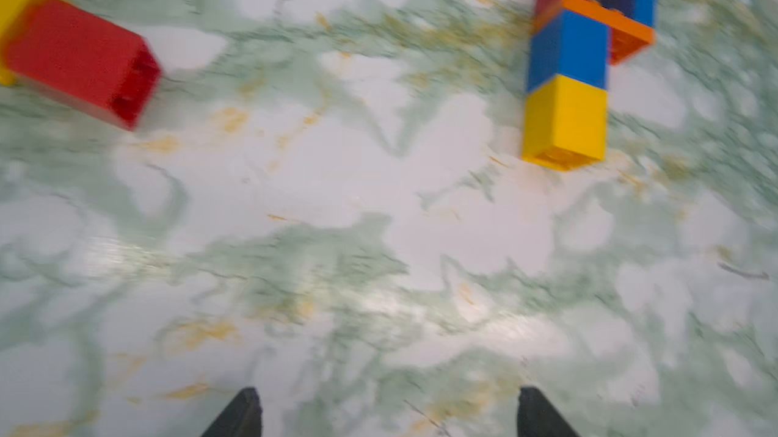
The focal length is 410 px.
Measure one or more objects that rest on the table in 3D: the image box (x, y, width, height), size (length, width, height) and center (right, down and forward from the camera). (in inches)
yellow toy block: [522, 75, 86, 96]; [1.6, 1.5, 1.3]; [3.8, -1.9, 9.2] in
blue toy block: [527, 10, 83, 84]; [1.5, 1.3, 1.3]; [4.0, -3.5, 9.4] in

